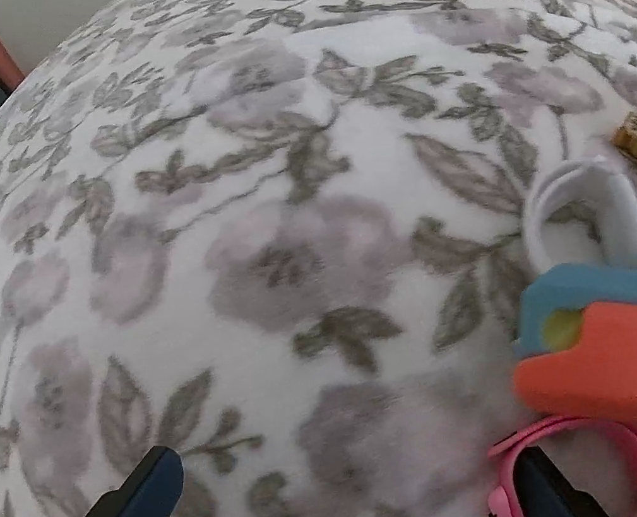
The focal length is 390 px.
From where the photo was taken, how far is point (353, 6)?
0.25m

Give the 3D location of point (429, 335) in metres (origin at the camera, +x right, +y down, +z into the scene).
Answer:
(0.036, 0.024, 0.121)

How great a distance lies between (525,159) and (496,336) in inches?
3.34

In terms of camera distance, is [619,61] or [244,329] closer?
[244,329]

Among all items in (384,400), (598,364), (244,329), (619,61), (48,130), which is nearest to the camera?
(598,364)

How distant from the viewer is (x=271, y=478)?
0.11 meters

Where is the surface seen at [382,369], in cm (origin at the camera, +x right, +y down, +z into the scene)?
(2.0, 3.5, 11.8)

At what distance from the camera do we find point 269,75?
0.676 feet

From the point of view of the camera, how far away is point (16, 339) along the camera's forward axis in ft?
0.54

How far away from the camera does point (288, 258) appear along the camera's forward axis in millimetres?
145

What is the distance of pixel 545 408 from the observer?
0.281 feet

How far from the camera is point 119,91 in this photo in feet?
0.85

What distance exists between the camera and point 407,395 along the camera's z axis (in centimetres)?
11.2

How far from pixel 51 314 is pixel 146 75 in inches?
7.72

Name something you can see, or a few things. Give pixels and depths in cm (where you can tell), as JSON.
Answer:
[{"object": "pink watch strap", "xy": [592, 487]}, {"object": "orange-and-blue block", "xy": [630, 345], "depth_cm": 7.2}, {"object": "white band", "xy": [586, 215]}]

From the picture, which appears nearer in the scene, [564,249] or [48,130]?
[564,249]

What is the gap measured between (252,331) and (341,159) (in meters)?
0.08

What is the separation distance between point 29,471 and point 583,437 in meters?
0.23
